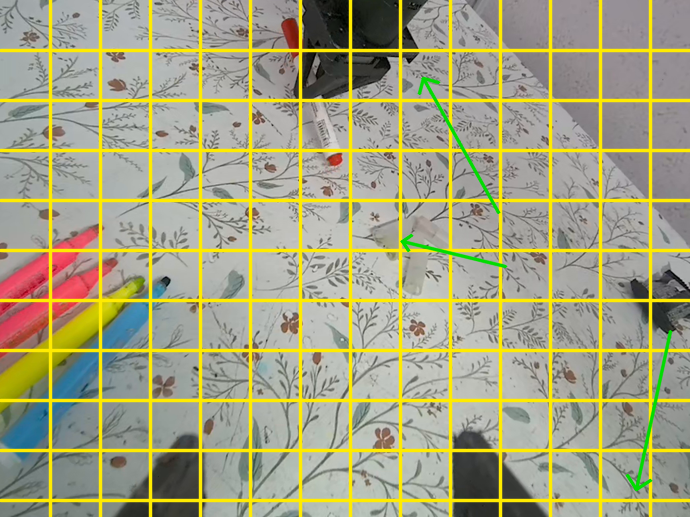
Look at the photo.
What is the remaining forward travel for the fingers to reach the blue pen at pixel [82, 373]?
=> Approximately 125 millimetres.
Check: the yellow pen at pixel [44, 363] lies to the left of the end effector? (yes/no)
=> yes
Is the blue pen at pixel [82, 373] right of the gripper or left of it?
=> Left.
